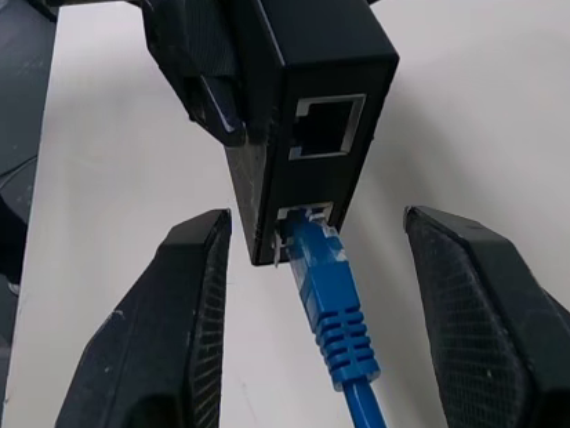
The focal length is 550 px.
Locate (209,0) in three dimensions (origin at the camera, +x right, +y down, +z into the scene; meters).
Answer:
(-0.015, -0.043, 0.106)

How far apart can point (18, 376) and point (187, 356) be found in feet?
0.606

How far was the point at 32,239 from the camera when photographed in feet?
0.837

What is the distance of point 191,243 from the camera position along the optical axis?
83 mm

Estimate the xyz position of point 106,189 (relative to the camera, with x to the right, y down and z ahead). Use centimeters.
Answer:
(-8.7, -1.2, 26.2)

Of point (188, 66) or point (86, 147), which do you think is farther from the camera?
point (86, 147)

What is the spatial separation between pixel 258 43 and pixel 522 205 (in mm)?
158

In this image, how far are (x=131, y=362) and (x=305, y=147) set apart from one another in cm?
5.2

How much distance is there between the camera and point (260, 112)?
9.8 cm

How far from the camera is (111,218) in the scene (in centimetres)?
25.0

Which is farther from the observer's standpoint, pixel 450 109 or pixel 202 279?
pixel 450 109

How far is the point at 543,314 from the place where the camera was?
67 mm

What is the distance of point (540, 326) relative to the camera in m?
0.065

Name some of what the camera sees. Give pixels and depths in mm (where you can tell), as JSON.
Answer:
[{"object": "blue Ethernet cable", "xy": [340, 316]}, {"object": "small black box", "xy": [305, 53], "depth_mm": 86}]

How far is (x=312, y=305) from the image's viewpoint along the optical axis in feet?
0.349

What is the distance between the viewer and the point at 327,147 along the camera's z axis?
10.1 centimetres

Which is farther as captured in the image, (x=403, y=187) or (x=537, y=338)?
(x=403, y=187)
